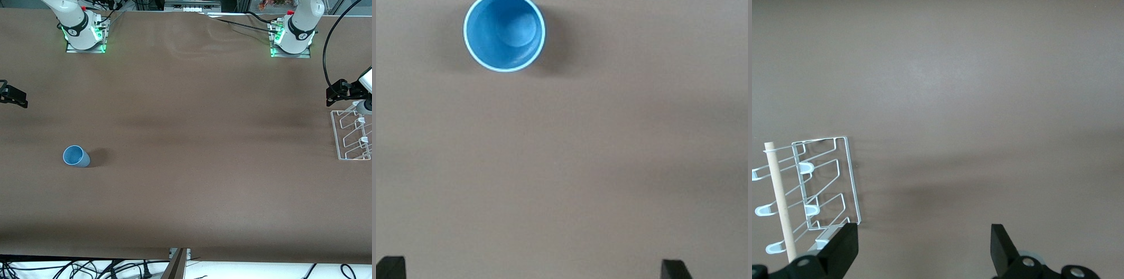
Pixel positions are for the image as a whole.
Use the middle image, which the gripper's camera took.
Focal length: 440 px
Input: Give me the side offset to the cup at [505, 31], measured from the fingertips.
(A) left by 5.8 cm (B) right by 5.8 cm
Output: (A)
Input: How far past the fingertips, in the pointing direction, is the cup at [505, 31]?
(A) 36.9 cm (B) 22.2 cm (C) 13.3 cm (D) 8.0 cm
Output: (A)
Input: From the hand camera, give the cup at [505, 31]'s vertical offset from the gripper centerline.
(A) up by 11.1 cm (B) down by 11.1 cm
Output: (A)
